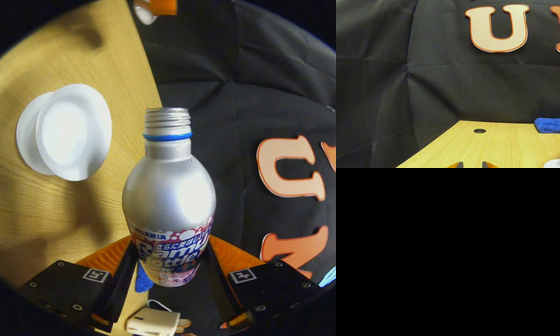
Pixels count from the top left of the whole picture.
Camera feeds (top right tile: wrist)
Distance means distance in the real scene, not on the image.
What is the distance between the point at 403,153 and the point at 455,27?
78.5 centimetres

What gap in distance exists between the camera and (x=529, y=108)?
559mm

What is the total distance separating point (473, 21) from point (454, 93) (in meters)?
0.453

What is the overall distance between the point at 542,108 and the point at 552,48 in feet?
1.102

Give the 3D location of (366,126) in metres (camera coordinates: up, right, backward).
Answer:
(-0.165, -0.322, -0.434)

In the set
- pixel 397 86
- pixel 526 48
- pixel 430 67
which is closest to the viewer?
pixel 526 48

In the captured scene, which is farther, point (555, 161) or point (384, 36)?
point (384, 36)

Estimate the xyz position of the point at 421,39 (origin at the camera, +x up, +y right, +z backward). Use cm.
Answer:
(28.4, -14.9, -71.2)

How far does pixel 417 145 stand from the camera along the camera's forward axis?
2.382 feet

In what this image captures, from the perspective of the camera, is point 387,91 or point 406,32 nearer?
point 387,91

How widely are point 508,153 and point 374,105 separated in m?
0.529

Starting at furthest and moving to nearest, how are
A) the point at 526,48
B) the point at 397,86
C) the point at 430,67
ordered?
1. the point at 430,67
2. the point at 397,86
3. the point at 526,48

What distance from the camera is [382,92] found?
1.761ft

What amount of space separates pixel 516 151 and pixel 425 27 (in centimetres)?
78.9

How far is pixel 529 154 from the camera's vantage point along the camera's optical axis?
0.975ft

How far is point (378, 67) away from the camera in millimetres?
526

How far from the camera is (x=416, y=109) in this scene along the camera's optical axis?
725 millimetres

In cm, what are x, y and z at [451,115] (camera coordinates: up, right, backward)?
(-19.5, 1.4, -71.7)

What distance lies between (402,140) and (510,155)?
0.519m

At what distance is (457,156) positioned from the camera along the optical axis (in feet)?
1.101

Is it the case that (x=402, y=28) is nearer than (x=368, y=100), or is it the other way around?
(x=368, y=100)

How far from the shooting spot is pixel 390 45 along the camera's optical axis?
0.585m

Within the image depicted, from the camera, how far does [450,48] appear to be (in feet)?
2.251
